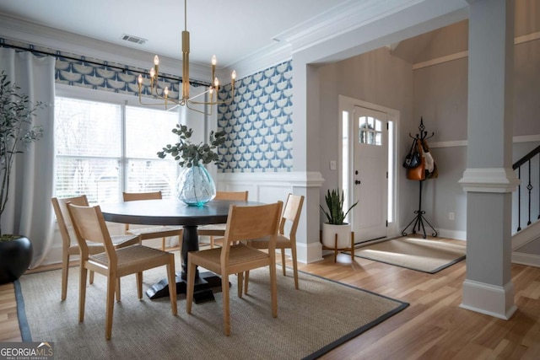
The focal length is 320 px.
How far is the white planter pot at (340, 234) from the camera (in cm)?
356.8
